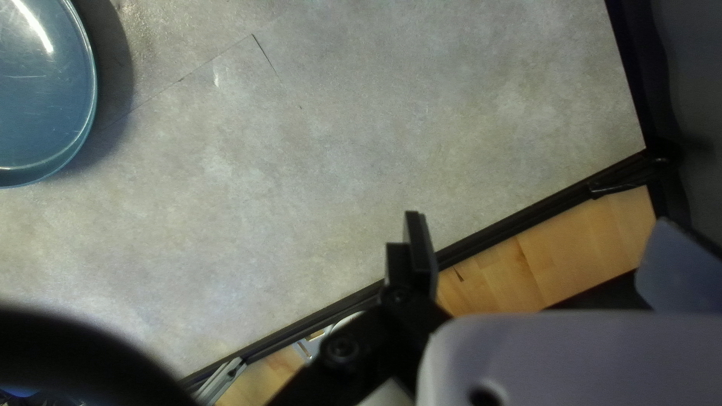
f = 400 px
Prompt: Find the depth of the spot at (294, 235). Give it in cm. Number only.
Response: 45.2

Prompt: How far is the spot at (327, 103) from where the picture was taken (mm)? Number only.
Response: 398

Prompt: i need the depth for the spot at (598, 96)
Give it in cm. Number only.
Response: 40.6

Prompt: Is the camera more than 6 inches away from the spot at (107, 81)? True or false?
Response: true

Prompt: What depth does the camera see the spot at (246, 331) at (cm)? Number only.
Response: 50.3

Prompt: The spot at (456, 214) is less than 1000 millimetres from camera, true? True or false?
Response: true

